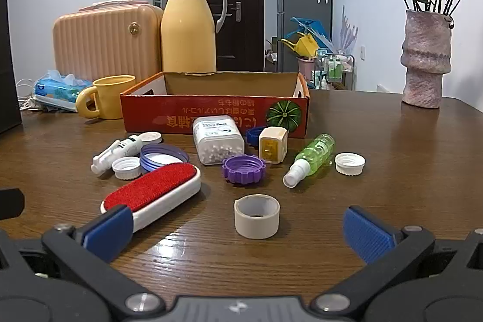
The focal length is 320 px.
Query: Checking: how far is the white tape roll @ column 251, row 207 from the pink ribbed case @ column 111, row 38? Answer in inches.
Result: Estimated: 24.2 inches.
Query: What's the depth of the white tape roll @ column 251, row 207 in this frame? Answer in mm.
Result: Its depth is about 322 millimeters.
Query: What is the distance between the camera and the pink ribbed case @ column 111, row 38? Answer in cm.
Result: The camera is 73.9 centimeters from the pink ribbed case @ column 111, row 38.
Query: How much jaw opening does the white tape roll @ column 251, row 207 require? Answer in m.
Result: Probably around 0.041 meters.
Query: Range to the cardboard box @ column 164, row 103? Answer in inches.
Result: Around 21.0 inches.
